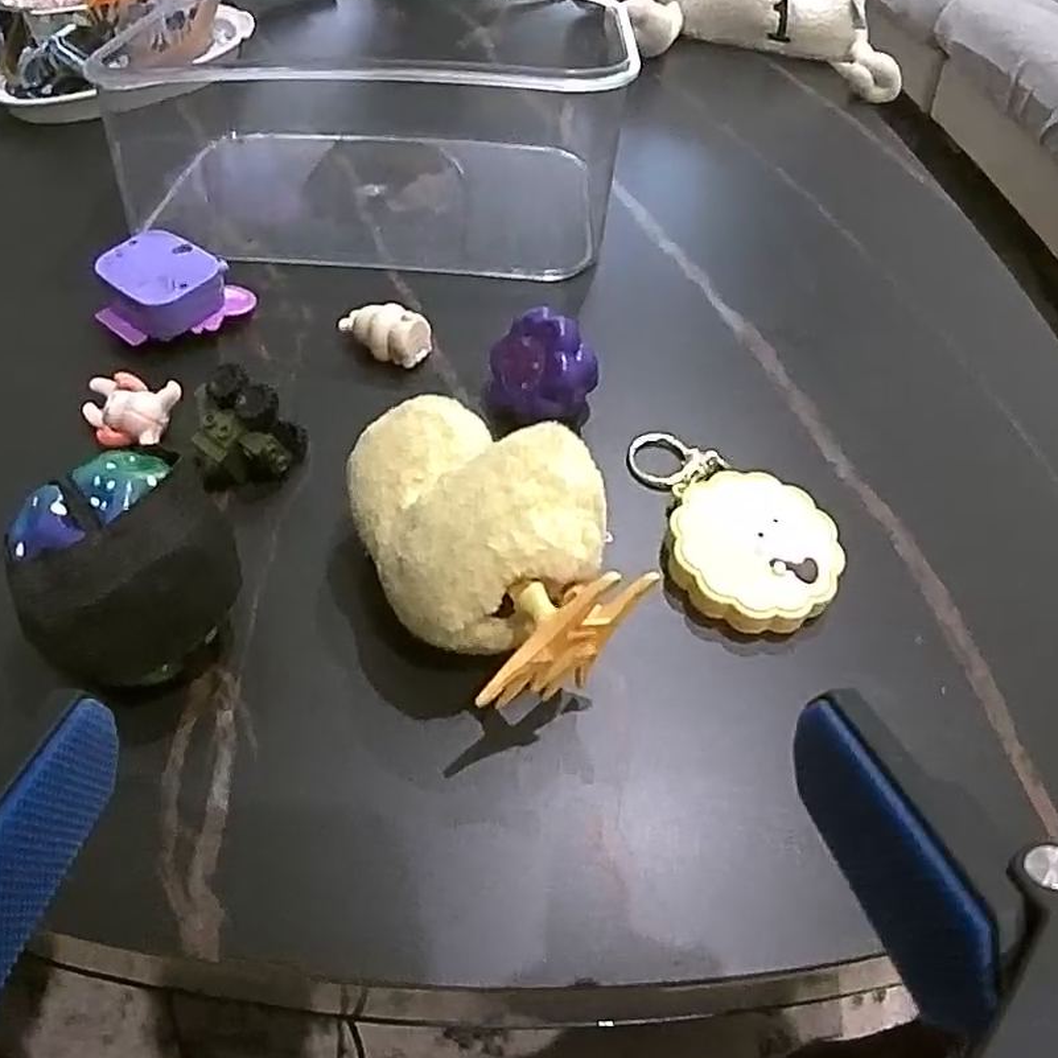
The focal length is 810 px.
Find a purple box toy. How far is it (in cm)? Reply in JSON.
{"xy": [164, 284], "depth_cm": 29.6}
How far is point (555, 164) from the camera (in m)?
0.304
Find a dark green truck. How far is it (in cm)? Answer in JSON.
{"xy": [250, 436], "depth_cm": 24.9}
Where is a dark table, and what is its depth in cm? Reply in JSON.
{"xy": [877, 330], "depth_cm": 33.0}
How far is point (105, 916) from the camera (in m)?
0.163
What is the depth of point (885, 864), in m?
0.077
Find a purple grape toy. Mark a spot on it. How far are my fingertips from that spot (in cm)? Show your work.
Where the fingertips would meet: at (464, 673), depth ≈ 12.9 cm
Purple grape toy: at (543, 370), depth ≈ 26.3 cm
Forward = object depth − fingertip depth = 26.3 − 12.9 = 13.4 cm
Right of the fingertips ≈ 2.7 cm
Down from the fingertips ≈ -6.2 cm
Distance = √(forward² + right² + down²) = √(13.4² + 2.7² + (-6.2)²) = 15.0 cm
